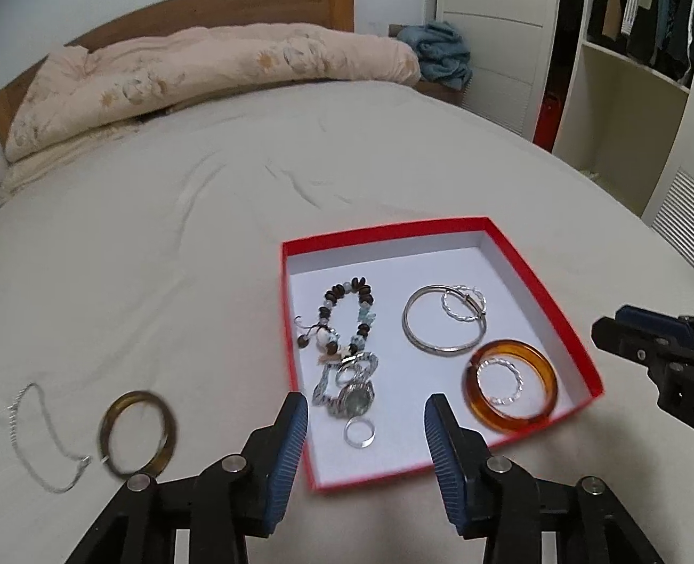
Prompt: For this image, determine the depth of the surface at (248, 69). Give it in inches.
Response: 34.4 inches

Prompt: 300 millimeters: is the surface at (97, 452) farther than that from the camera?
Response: No

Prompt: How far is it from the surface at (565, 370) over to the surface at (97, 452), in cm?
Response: 37.0 centimeters

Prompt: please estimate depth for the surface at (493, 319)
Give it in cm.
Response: 25.4 centimeters

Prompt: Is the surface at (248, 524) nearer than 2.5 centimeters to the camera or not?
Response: No

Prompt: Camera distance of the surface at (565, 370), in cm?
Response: 20.2 centimeters

